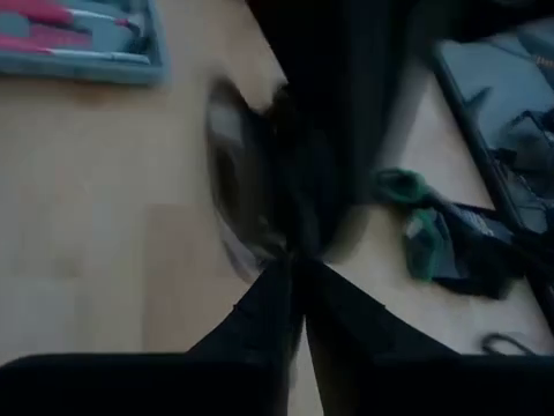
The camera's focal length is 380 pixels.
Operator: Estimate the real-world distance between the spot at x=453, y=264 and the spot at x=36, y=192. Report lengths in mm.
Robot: 392 mm
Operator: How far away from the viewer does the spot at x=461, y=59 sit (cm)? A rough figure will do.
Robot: 300 cm
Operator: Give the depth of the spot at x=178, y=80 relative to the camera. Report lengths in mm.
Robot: 394 mm
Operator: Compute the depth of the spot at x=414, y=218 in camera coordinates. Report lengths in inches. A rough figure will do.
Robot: 16 in
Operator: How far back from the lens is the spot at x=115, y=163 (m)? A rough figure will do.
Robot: 0.31 m
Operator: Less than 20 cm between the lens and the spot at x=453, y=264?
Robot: no
